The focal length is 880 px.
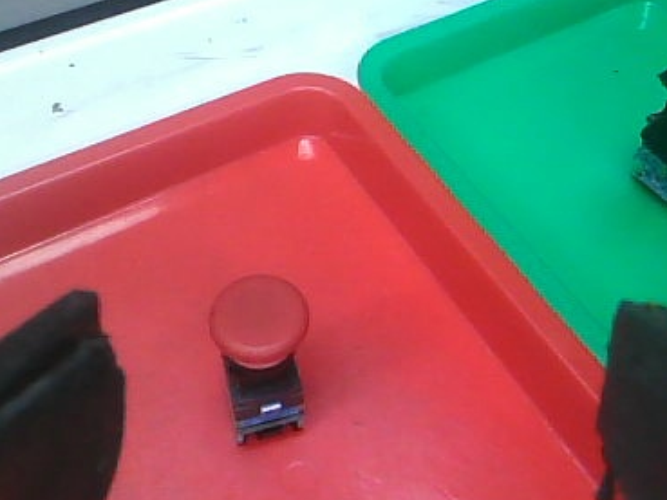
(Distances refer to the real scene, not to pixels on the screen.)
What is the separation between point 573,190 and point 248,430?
22.3cm

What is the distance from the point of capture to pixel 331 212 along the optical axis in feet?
1.52

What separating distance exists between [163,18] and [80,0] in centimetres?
5.1

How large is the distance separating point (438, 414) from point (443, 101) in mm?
201

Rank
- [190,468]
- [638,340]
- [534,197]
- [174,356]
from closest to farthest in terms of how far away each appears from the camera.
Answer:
[638,340]
[190,468]
[174,356]
[534,197]

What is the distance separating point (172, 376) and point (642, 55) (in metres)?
0.35

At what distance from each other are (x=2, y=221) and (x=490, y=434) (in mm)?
247

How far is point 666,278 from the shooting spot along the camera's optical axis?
0.45 metres

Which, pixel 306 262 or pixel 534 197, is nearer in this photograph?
pixel 306 262

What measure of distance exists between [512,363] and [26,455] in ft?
1.11

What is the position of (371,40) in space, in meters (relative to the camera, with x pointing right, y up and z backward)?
(0.024, 0.133, -0.552)

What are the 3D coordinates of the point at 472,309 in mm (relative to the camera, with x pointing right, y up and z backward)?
(66, -28, -419)

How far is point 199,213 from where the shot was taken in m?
0.46

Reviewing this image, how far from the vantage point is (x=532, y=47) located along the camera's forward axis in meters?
0.55

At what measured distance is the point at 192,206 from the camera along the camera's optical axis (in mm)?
464

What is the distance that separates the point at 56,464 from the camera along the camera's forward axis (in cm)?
9.5

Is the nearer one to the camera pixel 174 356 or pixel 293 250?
pixel 174 356

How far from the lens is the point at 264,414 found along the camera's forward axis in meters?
0.37

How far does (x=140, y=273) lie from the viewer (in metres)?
0.44

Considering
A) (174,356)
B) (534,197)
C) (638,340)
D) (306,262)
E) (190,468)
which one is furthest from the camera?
(534,197)

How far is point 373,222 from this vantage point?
460 millimetres

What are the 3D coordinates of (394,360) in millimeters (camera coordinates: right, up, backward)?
(28, -50, -412)

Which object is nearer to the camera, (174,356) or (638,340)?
(638,340)
